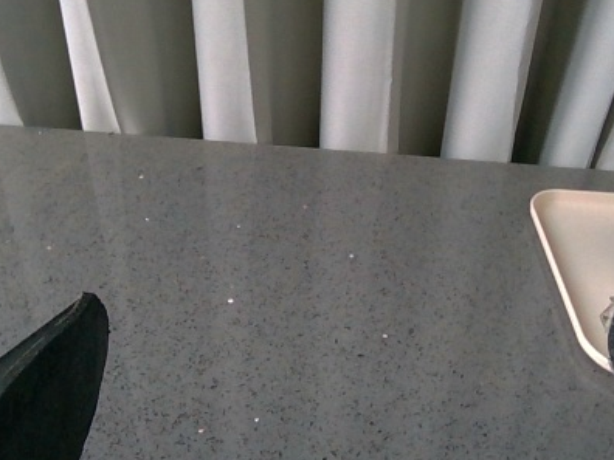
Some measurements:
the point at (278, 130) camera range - 0.68 m
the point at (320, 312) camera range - 0.46 m
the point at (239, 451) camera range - 0.36 m
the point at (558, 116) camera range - 0.63 m
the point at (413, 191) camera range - 0.60 m
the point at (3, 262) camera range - 0.49 m
